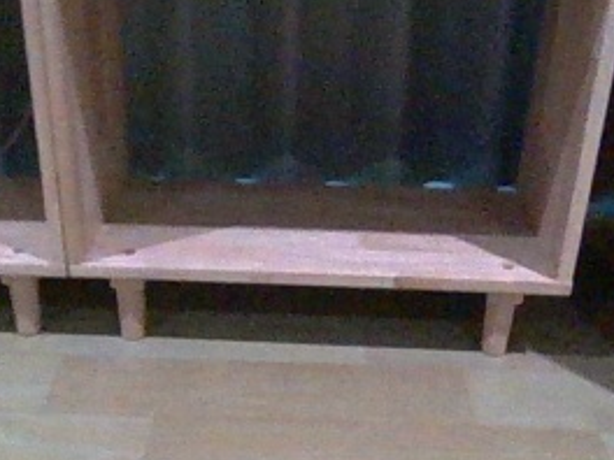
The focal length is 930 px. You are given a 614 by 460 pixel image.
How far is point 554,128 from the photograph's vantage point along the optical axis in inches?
45.92

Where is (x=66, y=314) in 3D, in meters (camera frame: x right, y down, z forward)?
(-0.318, 0.112, 1.206)

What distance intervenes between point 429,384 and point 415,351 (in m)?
0.070

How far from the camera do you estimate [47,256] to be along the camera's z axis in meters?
1.111

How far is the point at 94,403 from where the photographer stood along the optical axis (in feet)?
3.380

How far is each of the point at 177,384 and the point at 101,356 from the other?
0.114 m

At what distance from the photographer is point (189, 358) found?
1118 mm

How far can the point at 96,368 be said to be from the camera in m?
1.095

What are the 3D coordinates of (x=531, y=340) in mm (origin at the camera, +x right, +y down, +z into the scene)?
(282, 141, 1179)

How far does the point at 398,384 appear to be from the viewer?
1.088m

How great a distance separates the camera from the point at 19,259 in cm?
110.6

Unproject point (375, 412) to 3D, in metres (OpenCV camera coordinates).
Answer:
(0.077, 0.206, 1.034)

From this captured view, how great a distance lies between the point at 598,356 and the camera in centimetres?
114.8

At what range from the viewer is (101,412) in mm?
1012
